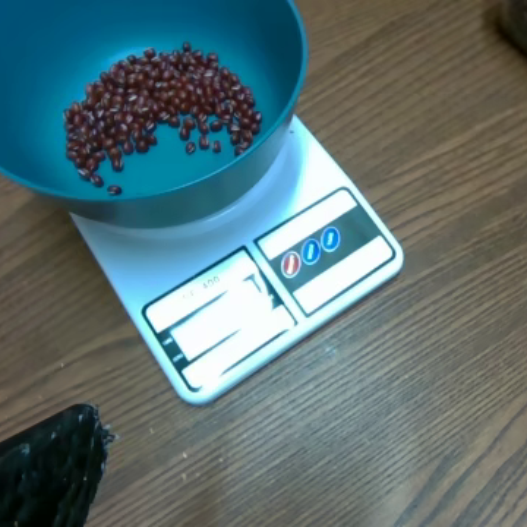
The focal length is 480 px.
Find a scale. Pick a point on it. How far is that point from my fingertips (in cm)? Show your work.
Where the fingertips would meet: pixel (332, 433), depth ≈ 9.5 cm
Scale: pixel (236, 280), depth ≈ 27.1 cm
Forward = object depth - fingertip depth = 27.1 - 9.5 = 17.6 cm
Right of the fingertips ≈ -5.6 cm
Down from the fingertips ≈ -2.5 cm
Straight-line distance = √(forward² + right² + down²) = √(17.6² + (-5.6)² + (-2.5)²) = 18.6 cm
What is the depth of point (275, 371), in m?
0.272
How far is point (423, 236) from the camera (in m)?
0.311
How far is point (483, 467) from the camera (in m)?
0.258
